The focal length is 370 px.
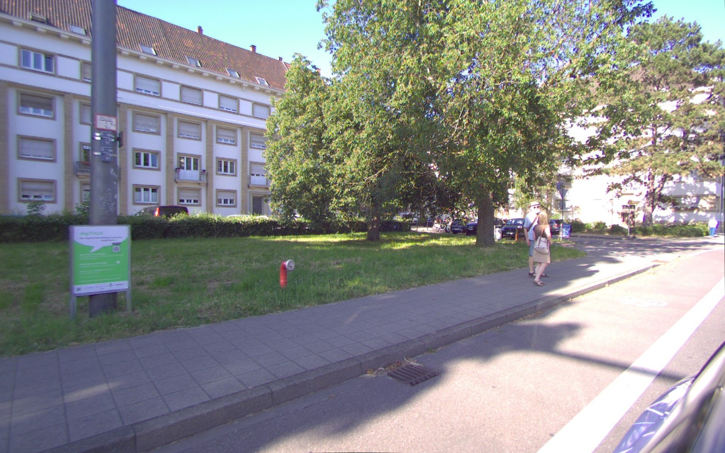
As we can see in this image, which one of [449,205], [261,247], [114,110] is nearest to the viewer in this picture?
[114,110]

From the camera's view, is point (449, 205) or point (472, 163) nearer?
point (472, 163)

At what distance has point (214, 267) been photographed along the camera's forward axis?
928 centimetres

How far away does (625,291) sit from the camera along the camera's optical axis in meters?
7.90

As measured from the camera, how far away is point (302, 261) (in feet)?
33.5

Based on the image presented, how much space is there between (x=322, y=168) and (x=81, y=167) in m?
24.0

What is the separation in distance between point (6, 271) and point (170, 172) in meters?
28.3

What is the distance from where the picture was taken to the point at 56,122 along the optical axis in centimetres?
2920

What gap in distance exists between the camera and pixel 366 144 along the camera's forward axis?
13.4 m

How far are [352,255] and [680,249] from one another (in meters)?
17.5

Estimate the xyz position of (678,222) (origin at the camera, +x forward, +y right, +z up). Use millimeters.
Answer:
(38445, 32912, 5)

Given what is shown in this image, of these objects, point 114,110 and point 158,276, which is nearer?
point 114,110

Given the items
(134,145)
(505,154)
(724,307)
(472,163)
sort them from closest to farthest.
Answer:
(724,307), (505,154), (472,163), (134,145)

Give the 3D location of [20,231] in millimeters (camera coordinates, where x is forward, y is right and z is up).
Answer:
(15518, -13976, -381)

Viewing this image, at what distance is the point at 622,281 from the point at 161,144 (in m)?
36.1

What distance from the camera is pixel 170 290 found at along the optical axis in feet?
22.4

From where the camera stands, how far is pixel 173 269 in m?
8.90

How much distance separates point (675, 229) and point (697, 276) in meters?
28.4

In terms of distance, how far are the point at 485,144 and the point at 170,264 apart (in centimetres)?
947

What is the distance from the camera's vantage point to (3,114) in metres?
26.8

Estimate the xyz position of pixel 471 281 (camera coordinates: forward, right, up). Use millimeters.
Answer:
(8029, 2445, -1219)

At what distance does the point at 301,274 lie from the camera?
820 cm
